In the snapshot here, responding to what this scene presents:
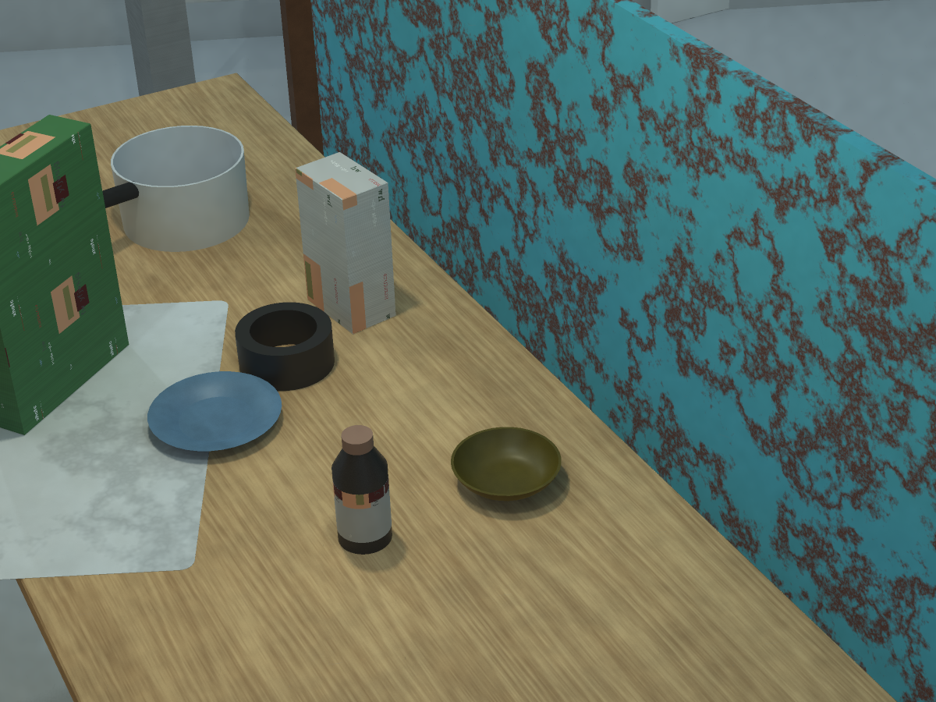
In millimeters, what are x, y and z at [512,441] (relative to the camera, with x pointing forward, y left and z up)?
(1686, -46, -94)

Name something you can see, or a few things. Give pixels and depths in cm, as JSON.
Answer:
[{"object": "bowl", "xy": [505, 462], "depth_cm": 167.5}]

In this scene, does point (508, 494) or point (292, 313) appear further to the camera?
point (292, 313)

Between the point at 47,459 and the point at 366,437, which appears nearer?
the point at 366,437

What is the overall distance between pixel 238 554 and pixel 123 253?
0.617 m

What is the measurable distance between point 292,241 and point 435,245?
342mm

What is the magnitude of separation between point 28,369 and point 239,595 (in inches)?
15.07

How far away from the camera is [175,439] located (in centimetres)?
170.7

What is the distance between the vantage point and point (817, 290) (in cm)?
155.9

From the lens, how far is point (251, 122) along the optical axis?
2.354 metres

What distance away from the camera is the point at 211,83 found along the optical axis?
246.5 cm

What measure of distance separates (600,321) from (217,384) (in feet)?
1.587

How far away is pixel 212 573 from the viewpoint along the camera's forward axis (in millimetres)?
1552

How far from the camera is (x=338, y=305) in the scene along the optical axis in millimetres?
1888

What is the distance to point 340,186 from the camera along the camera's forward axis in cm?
180.9

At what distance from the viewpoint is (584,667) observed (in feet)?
4.719

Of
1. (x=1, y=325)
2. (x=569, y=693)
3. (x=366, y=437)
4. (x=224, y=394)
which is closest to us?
(x=569, y=693)

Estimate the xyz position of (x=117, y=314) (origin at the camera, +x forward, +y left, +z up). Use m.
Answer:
(1.844, 0.402, 0.042)
